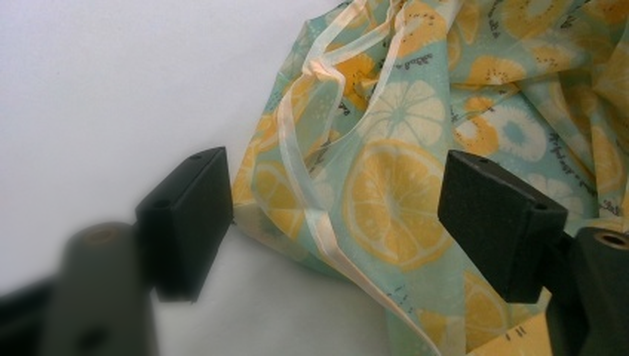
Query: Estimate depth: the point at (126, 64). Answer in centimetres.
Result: Approx. 21.1cm.
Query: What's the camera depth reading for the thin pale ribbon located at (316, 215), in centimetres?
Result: Approx. 11.9cm.
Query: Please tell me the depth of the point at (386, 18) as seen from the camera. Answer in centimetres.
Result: Approx. 19.0cm.
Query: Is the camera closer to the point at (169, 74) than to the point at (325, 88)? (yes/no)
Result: No.
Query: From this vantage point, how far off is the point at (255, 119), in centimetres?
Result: Approx. 20.1cm.
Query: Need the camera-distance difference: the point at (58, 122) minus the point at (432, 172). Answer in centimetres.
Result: Approx. 5.3cm.
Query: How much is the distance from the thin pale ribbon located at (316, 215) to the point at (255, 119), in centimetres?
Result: Approx. 10.3cm.
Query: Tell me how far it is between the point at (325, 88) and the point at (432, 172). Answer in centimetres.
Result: Approx. 5.6cm.
